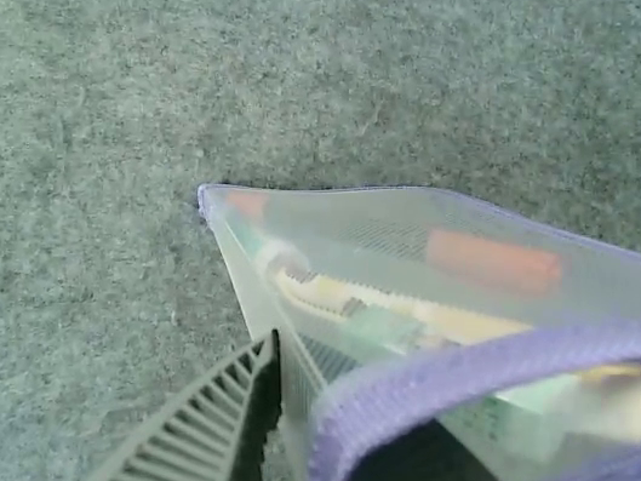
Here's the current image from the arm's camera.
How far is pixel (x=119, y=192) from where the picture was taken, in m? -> Close to 0.269 meters.
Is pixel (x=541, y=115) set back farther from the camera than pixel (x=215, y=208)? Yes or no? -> yes
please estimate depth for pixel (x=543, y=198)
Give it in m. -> Its depth is about 0.315 meters.
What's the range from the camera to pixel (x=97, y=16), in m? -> 0.277 meters from the camera.
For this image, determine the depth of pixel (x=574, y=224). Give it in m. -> It's roughly 0.316 meters from the lens.
